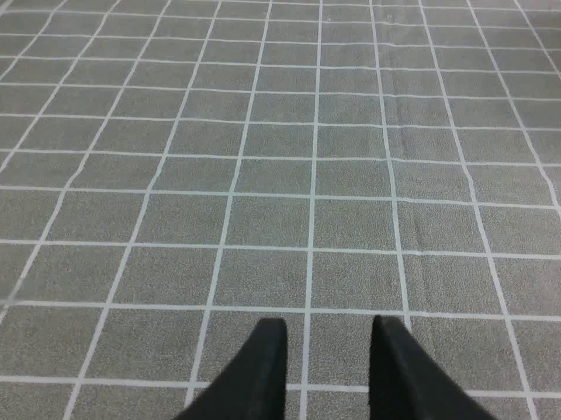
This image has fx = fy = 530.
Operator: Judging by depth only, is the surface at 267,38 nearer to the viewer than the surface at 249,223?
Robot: No
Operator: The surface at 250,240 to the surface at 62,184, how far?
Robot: ~0.126m
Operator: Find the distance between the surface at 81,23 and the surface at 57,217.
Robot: ~0.256m
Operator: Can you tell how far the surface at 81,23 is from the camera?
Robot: ~0.490m
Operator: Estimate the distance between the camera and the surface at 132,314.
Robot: ~0.259m
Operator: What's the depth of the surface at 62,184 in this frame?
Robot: ~0.330m
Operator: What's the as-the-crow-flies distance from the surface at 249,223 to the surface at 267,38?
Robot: ~0.228m
